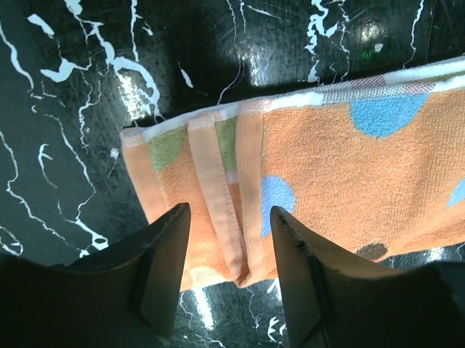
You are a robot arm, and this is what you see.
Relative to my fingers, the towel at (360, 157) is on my right.
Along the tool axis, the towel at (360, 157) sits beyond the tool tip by 2.7 centimetres.
